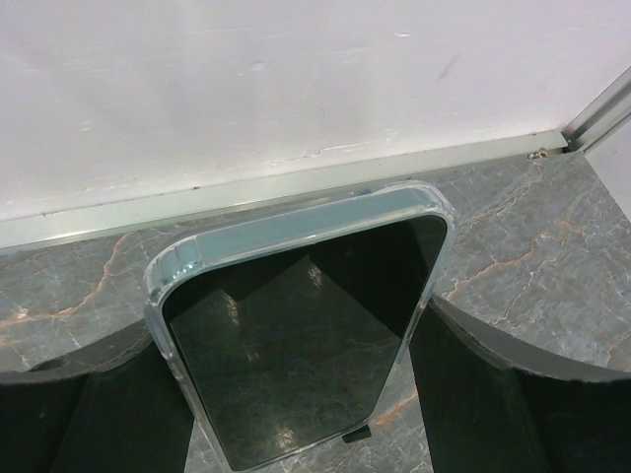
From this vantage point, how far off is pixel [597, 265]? roughly 12.7 inches
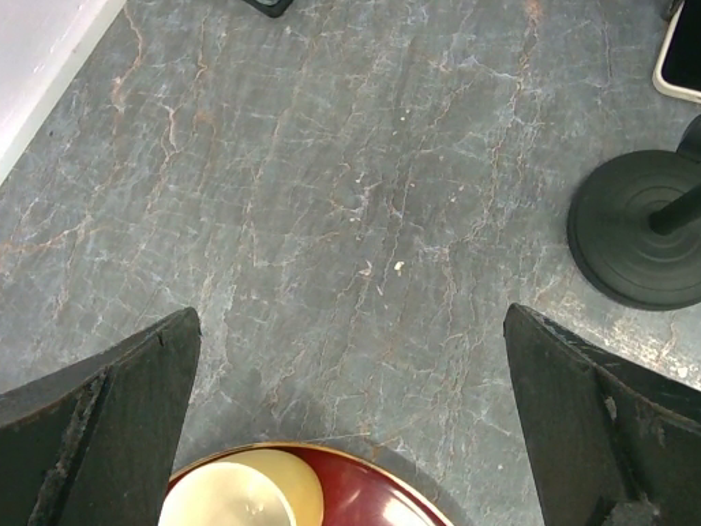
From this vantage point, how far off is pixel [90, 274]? roughly 17.7 inches
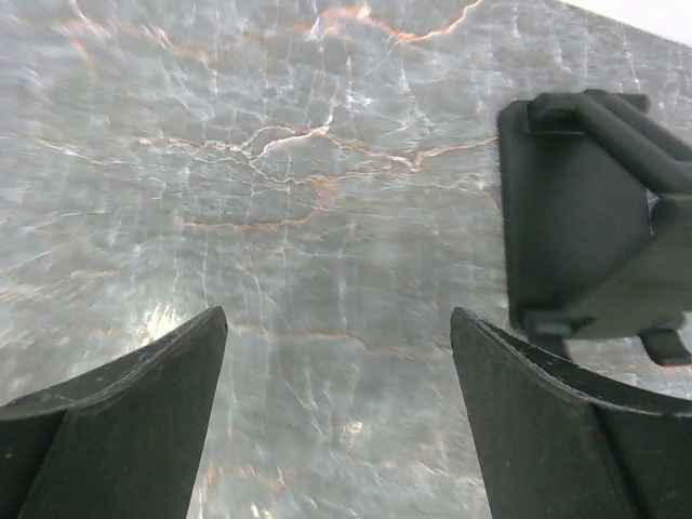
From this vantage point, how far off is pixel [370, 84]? roughly 8.5 inches
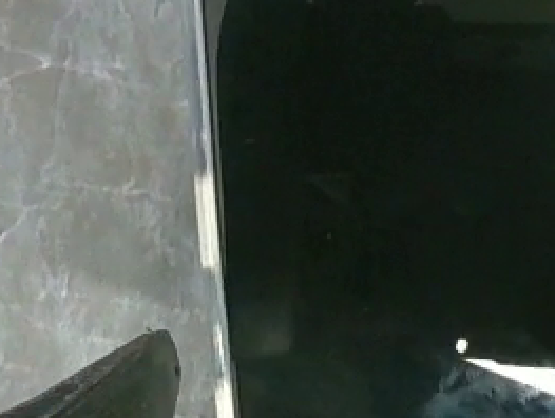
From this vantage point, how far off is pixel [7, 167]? roughly 6.6 inches
